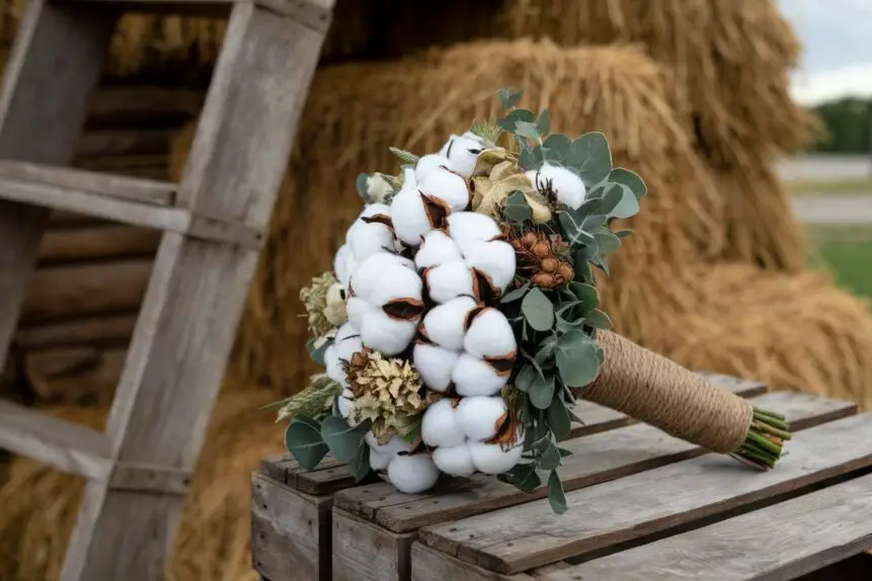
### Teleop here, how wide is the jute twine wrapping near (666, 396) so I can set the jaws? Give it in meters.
I'd estimate 0.05 m.

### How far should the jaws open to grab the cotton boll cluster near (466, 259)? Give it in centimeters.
Probably around 7 cm.

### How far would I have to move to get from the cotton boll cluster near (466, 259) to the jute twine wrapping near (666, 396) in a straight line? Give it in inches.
Somewhere around 10 in.

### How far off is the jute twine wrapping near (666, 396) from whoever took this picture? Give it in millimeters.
It's about 1359 mm away.

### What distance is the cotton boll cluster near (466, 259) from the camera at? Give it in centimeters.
It's about 121 cm away.

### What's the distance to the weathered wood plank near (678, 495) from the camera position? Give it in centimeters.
It's roughly 132 cm from the lens.

